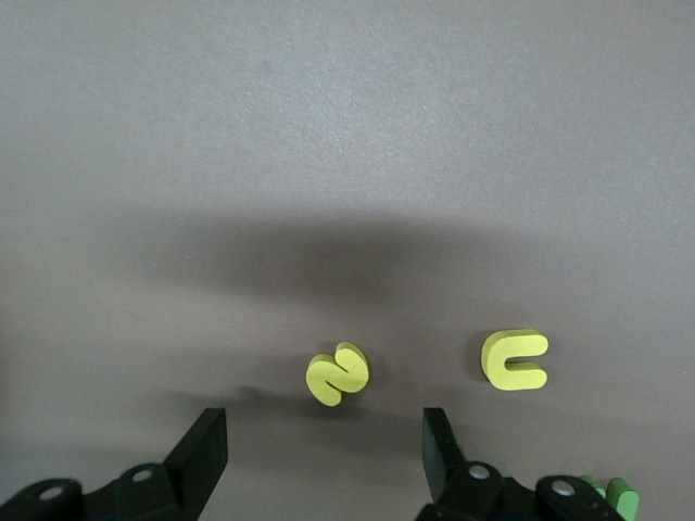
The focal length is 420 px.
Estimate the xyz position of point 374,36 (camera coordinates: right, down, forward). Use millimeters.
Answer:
(8, -82, 149)

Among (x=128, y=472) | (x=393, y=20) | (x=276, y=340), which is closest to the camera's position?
(x=128, y=472)

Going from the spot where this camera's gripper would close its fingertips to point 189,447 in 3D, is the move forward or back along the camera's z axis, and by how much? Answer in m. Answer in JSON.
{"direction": "back", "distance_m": 0.039}

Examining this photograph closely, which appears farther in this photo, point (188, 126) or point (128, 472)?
point (188, 126)

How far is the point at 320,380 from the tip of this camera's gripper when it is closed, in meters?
0.017

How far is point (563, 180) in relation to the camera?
0.159 metres

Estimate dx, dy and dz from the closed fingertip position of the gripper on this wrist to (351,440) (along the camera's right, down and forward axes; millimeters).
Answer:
(10, 13, 17)

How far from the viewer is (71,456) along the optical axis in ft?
0.598

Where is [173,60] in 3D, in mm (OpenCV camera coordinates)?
(-64, -74, 151)

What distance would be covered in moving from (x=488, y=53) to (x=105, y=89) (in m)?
0.140

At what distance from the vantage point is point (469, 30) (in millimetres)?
149

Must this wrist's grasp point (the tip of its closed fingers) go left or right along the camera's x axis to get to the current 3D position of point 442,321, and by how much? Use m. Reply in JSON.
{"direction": "right", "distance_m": 0.047}

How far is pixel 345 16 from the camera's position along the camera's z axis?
14.8 centimetres

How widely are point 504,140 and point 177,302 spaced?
0.142 metres

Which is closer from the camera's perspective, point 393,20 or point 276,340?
point 393,20

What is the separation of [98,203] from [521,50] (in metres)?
0.168

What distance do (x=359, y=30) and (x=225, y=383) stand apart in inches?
5.78

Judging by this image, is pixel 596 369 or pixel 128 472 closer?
pixel 128 472

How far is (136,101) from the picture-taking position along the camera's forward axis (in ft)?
0.504

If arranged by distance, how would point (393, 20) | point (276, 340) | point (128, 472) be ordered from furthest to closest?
point (276, 340) > point (393, 20) > point (128, 472)

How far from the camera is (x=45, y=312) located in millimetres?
169

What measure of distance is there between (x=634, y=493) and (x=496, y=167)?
15.0cm

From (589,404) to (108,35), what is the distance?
0.779ft

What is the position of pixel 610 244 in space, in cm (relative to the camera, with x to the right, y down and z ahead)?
(10.2, -0.8, 16.4)

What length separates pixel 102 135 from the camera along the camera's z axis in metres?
0.156

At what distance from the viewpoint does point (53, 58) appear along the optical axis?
0.494 ft

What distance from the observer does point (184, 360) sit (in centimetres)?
17.4
